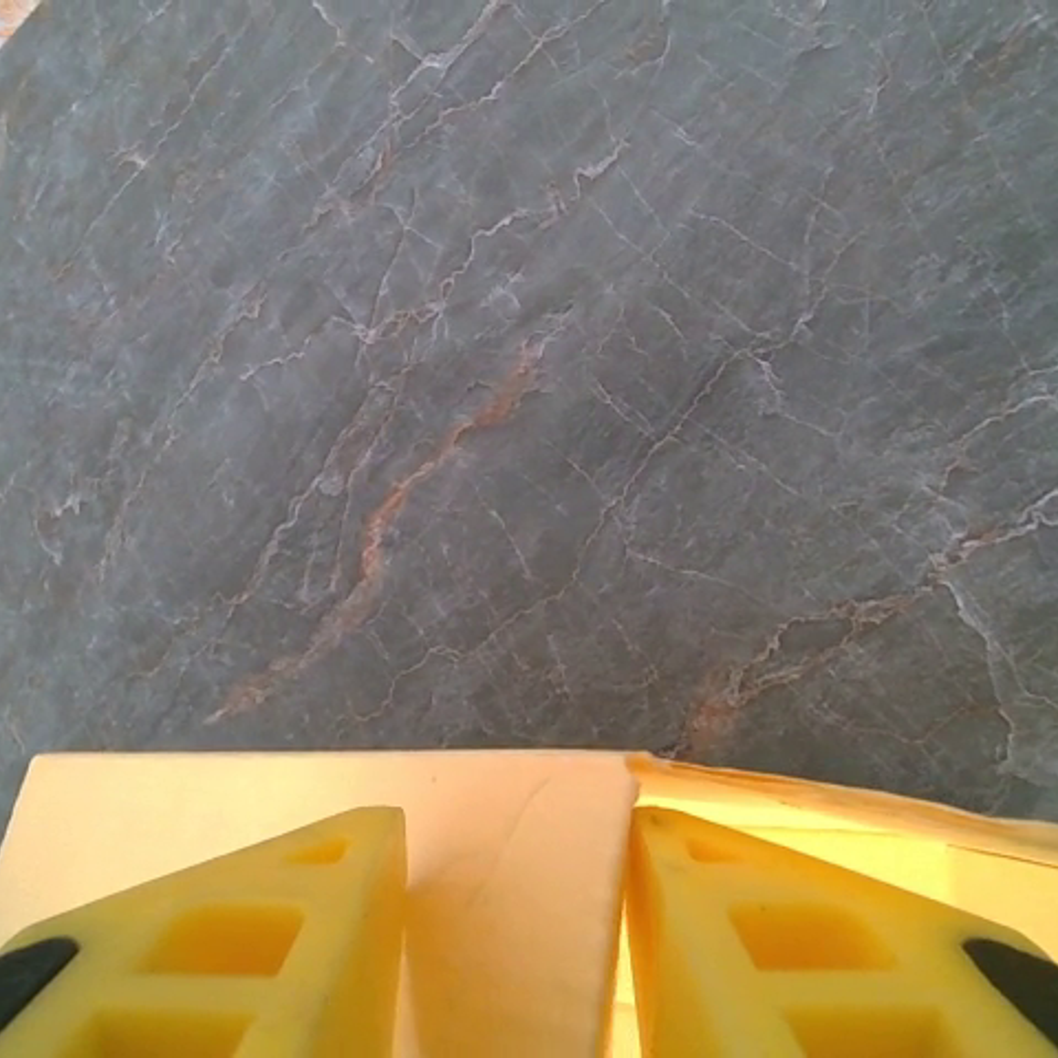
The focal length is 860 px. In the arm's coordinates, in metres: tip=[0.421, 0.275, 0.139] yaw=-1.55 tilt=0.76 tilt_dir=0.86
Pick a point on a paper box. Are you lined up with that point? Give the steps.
Paper box: at (512, 884)
Going straight down, the gripper lands at: (519, 845)
Error right in the image ≈ 0.003 m
Error up in the image ≈ -0.002 m
Image right, in the arm's axes = (cos(yaw), sin(yaw)) = (cos(-1.55), sin(-1.55)) = (0.021, -1.000)
Image up, in the arm's axes = (-sin(yaw), cos(yaw)) = (1.000, 0.021)
Move = error right × image right + error up × image up = 0.003 × (0.021, -1.000) + (-0.002) × (1.000, 0.021) = (-0.002, -0.003) m
New position = tip + move = (0.421, 0.275) + (-0.002, -0.003) = (0.419, 0.272) m
Length of the move = √((-0.002)² + (-0.003)²) = 0.004 m
Lined up (within 0.02 m)? 0.004 < 0.02, so yes
